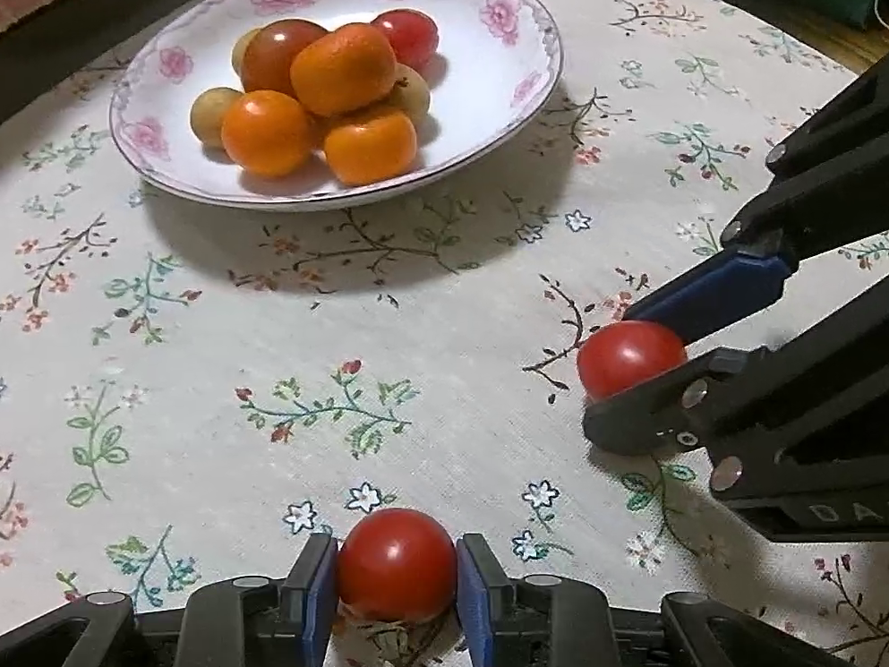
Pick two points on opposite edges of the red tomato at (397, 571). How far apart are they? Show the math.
True size ≈ 2.5 cm
Edge pixels: (397, 508), (397, 622)
Size in the image = 622 - 508 = 114 px
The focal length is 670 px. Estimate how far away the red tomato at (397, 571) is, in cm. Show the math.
Depth = focal length * true size / size in the image = 670 * 2.5 / 114 = 14.7 cm
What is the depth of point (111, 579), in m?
0.173
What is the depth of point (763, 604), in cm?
15.4
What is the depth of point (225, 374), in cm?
20.5
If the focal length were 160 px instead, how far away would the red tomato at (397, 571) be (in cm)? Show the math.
Depth = focal length * true size / size in the image = 160 * 2.5 / 114 = 3.5 cm
